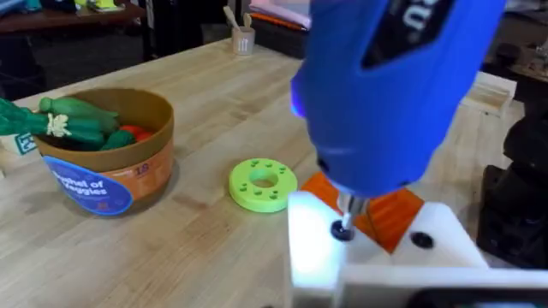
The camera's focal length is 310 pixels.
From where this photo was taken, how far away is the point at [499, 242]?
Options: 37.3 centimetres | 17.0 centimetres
37.3 centimetres
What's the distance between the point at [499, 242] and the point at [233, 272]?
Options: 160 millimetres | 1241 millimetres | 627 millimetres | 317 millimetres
317 millimetres
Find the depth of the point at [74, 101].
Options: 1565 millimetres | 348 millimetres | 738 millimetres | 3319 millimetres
348 millimetres
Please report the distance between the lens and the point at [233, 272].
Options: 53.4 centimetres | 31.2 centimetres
31.2 centimetres
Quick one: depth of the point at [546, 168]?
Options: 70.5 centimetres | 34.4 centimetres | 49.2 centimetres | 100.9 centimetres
34.4 centimetres
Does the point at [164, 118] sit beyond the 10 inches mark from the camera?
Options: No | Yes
Yes
